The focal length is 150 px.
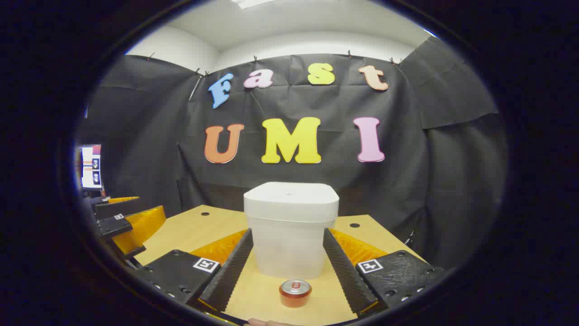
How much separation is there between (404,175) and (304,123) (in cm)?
71.3

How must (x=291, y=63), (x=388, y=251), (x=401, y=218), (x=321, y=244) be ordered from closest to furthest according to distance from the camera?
(x=321, y=244), (x=388, y=251), (x=401, y=218), (x=291, y=63)

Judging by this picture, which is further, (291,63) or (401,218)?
(291,63)

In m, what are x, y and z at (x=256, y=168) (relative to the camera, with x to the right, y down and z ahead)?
(-0.210, 0.006, 0.857)

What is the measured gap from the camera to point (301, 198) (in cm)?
27.9

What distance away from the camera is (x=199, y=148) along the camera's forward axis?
0.898 meters

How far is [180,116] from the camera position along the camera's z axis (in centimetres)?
86.9

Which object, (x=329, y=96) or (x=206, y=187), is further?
(x=206, y=187)

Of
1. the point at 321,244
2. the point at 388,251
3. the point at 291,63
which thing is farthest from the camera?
the point at 291,63

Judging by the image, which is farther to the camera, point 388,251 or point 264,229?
point 388,251

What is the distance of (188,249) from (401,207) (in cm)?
113.6

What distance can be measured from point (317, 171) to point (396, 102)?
0.747 metres

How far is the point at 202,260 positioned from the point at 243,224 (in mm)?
695

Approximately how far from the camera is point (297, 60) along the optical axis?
849mm

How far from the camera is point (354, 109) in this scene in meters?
0.755

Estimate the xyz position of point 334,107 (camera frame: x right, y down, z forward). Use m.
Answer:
(0.270, -0.415, 0.787)

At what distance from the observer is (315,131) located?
0.803m

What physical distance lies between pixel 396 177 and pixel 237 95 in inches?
49.60

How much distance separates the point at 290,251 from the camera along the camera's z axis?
0.282 metres

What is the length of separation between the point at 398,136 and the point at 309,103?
60.3cm

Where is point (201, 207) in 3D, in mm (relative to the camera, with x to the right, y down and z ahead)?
(-631, 317, 834)

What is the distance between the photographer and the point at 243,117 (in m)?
0.888

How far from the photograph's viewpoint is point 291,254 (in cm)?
28.3
